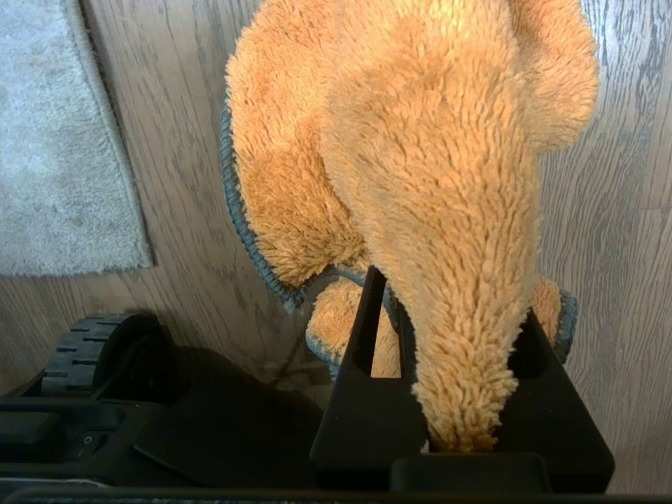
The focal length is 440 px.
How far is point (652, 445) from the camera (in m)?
0.606
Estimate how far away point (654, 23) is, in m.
0.391
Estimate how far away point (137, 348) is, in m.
0.481
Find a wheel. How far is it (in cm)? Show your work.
Position in the image: (91, 348)
Endpoints: (72, 327), (113, 372)
Span in the image = sqrt((113 - 72)^2 + (372 - 327)^2) = 61 px
Real span: about 6.3 cm
Depth = focal length * real span / span in the image = 440 * 6.3 / 61 = 45.4 cm
